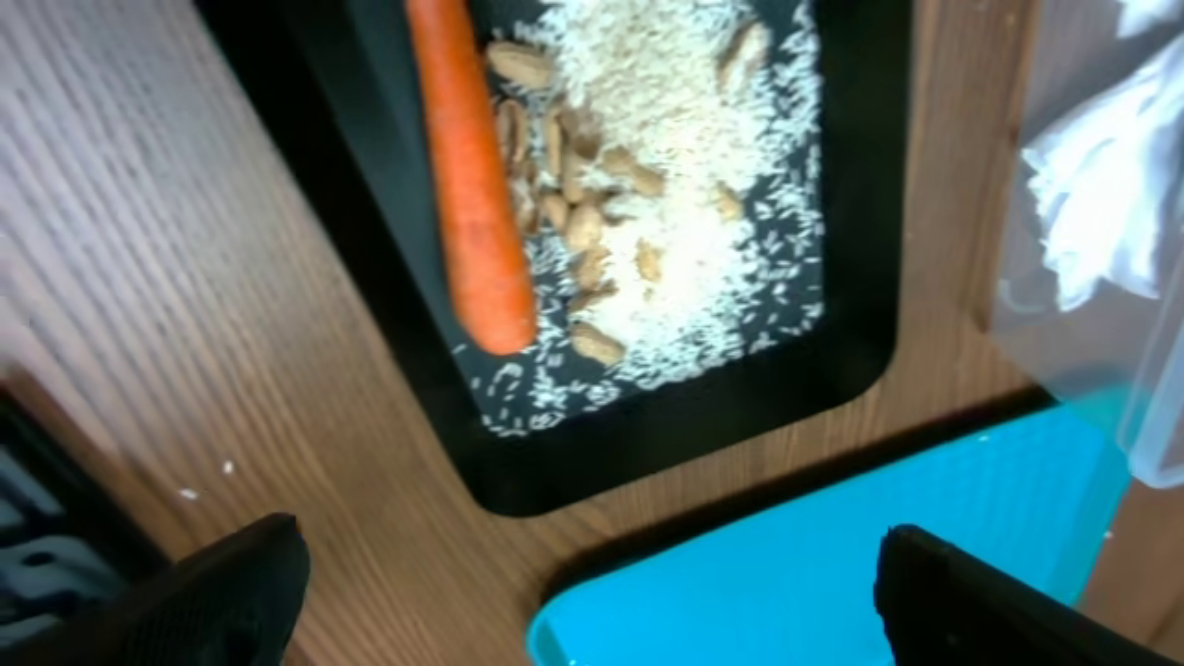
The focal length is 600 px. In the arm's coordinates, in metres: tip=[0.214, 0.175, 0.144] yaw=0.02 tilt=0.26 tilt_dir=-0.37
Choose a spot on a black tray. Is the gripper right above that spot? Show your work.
Black tray: at (554, 461)
Spot straight below the gripper: (501, 241)
Offset right in the picture ≈ 0.017 m
Offset up in the picture ≈ -0.113 m
Picture right, in the arm's axes = (cos(yaw), sin(yaw)) = (cos(0.02), sin(0.02)) = (1.000, 0.020)
Picture up, in the arm's axes = (-sin(yaw), cos(yaw)) = (-0.020, 1.000)
Move = offset right * picture right + offset up * picture up = 0.017 * (1.000, 0.020) + (-0.113) * (-0.020, 1.000) = (0.019, -0.113) m
New position = tip + move = (0.214, 0.175) + (0.019, -0.113) = (0.233, 0.062) m
Distance to move = sqrt(0.019^2 + (-0.113)^2) = 0.115 m
Lined up (within 0.02 m)? 0.115 >= 0.02, so no
